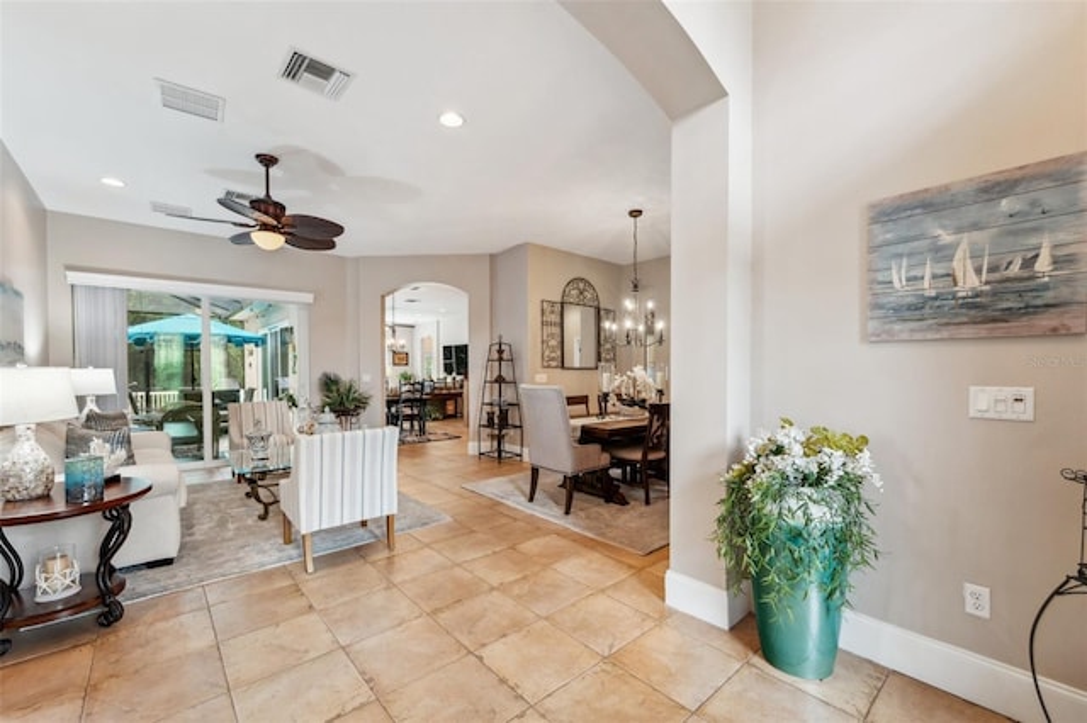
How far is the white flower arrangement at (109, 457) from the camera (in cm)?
288.5
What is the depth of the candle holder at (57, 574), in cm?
222.7
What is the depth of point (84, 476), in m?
2.199
